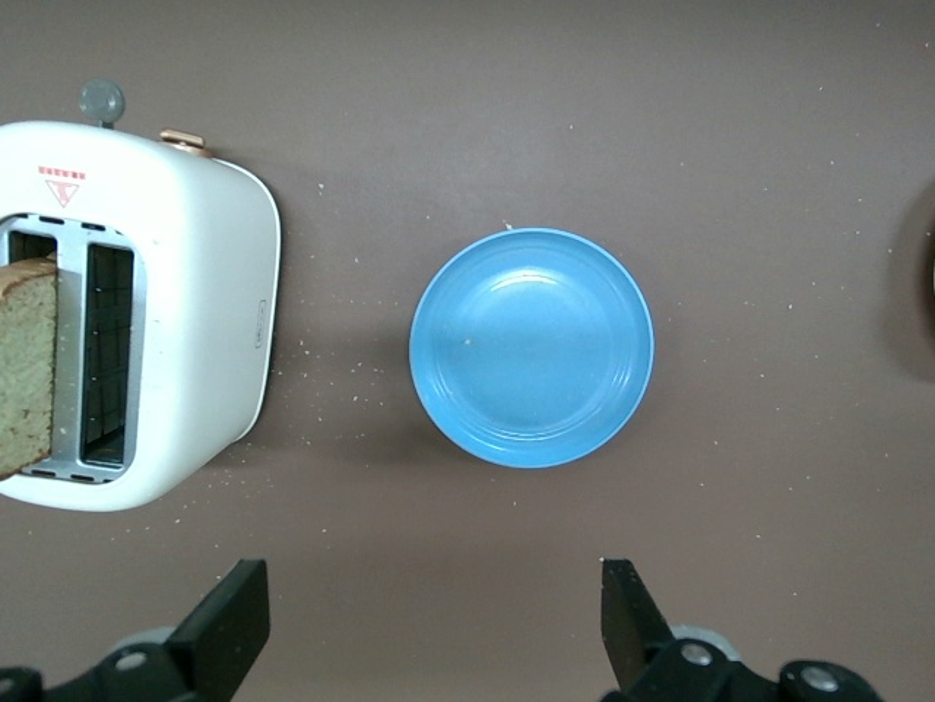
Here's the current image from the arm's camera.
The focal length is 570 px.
Operator: Turned upside down by a half turn, would the image show the toaster in its left half?
Robot: no
Operator: Imagine wiping the image blank with a sideways stroke beginning at the right border. Does the toaster vanish ahead of the centre point?
Robot: no
